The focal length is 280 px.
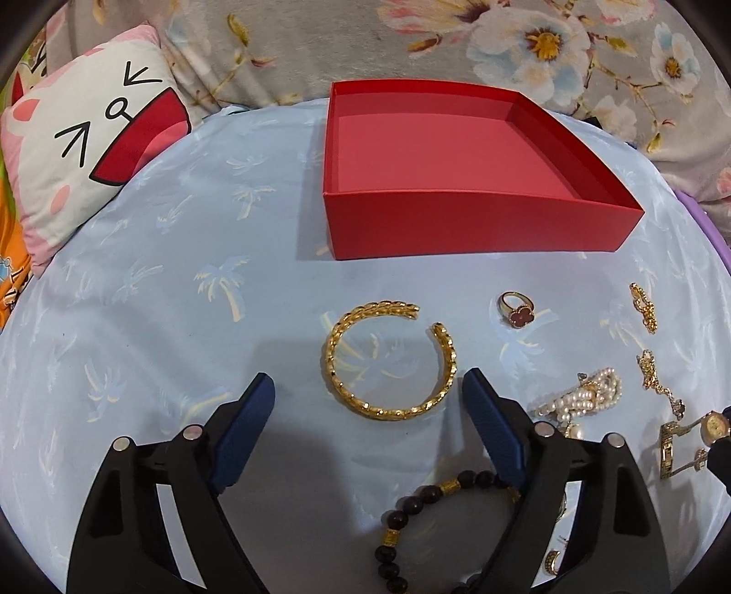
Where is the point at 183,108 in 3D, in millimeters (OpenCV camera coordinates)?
(-287, -297, 299)

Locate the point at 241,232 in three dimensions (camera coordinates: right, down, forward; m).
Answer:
(-0.089, -0.046, 0.185)

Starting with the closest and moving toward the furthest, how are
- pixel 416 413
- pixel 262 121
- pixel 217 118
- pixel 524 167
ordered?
pixel 416 413 < pixel 524 167 < pixel 262 121 < pixel 217 118

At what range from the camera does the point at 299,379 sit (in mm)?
120

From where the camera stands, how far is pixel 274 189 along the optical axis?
21.6 cm

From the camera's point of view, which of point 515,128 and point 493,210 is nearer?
point 493,210

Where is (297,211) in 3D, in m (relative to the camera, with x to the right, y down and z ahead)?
(-0.050, -0.063, 0.196)

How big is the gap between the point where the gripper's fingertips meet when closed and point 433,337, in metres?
0.036

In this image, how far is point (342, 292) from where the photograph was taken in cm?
14.9

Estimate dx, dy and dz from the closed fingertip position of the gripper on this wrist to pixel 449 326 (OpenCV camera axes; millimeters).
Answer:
(42, -20, 5)

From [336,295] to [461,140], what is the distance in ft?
0.748

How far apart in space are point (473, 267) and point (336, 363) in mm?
96

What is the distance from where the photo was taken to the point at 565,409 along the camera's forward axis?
93 mm

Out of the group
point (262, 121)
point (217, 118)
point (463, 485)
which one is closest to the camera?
point (463, 485)

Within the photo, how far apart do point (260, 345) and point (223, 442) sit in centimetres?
6.8

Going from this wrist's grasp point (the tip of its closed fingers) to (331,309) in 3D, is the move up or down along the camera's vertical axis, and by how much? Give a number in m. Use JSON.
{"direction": "up", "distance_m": 0.028}

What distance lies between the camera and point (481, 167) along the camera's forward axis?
224 mm

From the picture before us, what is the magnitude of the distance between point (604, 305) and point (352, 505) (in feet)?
0.617

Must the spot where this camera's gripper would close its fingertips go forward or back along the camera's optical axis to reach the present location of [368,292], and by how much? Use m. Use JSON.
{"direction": "forward", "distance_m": 0.019}

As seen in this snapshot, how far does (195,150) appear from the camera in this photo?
28.1 centimetres

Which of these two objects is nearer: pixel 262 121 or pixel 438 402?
pixel 438 402

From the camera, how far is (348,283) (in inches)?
6.04

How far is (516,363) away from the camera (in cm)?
12.1

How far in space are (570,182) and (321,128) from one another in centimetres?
28.5

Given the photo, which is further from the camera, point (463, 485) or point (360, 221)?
point (360, 221)

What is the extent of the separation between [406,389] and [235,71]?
20.60 inches

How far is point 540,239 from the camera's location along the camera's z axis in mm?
153
